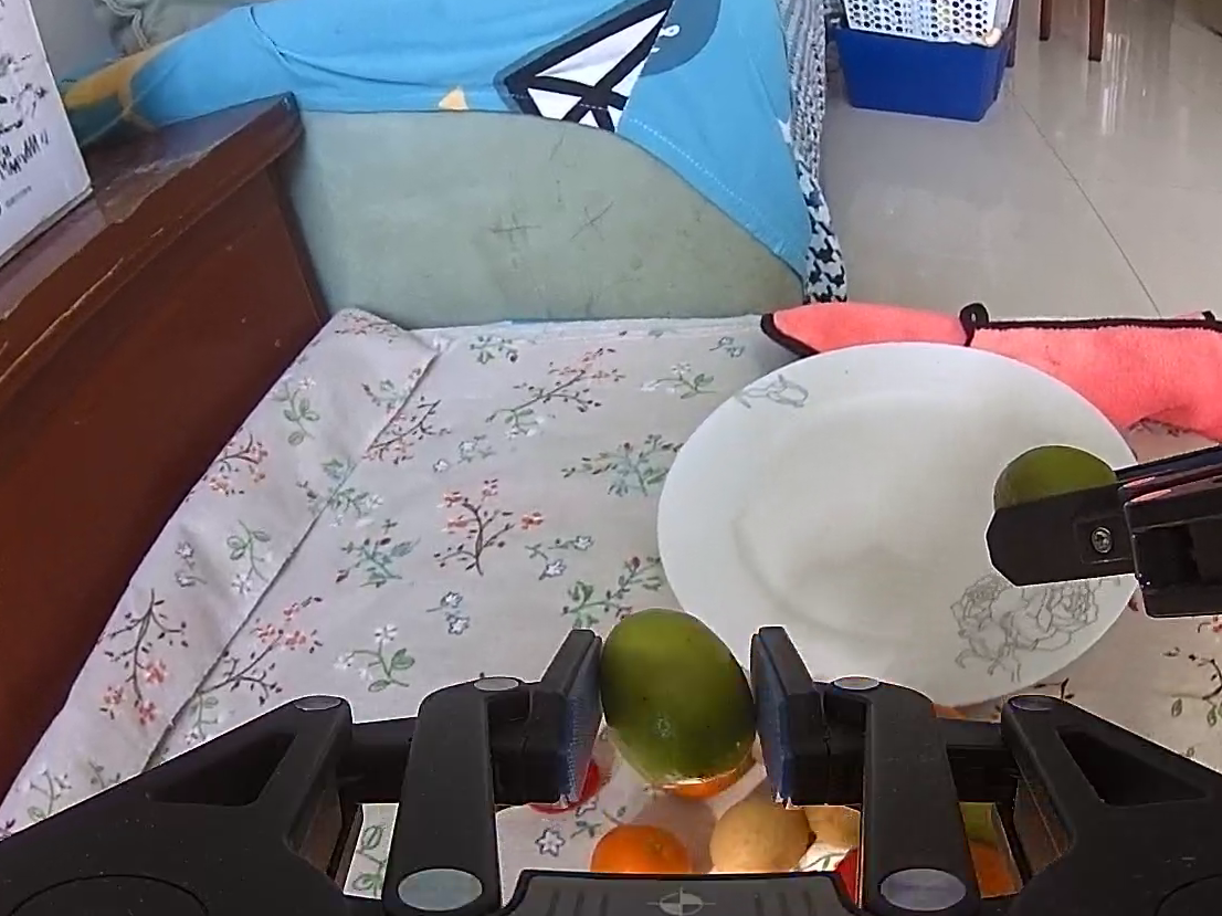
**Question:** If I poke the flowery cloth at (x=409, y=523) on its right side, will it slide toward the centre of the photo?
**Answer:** no

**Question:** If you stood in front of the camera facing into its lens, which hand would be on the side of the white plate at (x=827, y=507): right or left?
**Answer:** left

